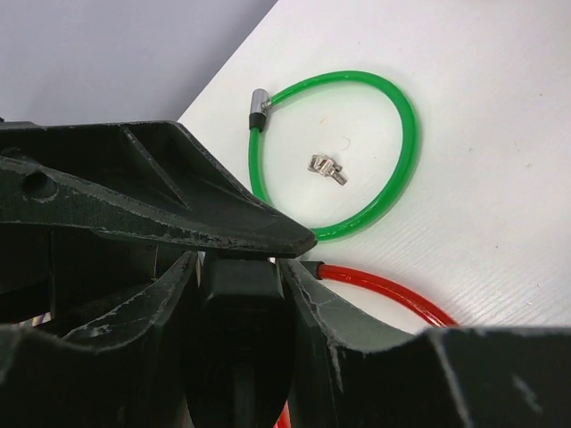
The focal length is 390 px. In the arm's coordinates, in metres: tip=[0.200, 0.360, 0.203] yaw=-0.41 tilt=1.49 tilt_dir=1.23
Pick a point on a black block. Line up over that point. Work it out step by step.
Black block: pixel (235, 285)
Spot straight below the gripper: (237, 258)
Gap right in the image ≈ 0.028 m
Gap up in the image ≈ -0.028 m
Image right, in the arm's axes = (cos(yaw), sin(yaw)) = (cos(-0.41), sin(-0.41)) = (0.917, -0.399)
Image up, in the arm's axes = (-sin(yaw), cos(yaw)) = (0.399, 0.917)
Move = gap right · image right + gap up · image up = 0.028 · (0.917, -0.399) + (-0.028) · (0.399, 0.917) = (0.015, -0.037) m
Goal = tip + move = (0.200, 0.360) + (0.015, -0.037) = (0.215, 0.323) m
Distance to move = √(0.015² + (-0.037)²) = 0.040 m
Lined up before moving (within 0.02 m)? 0.040 ≥ 0.02, so no
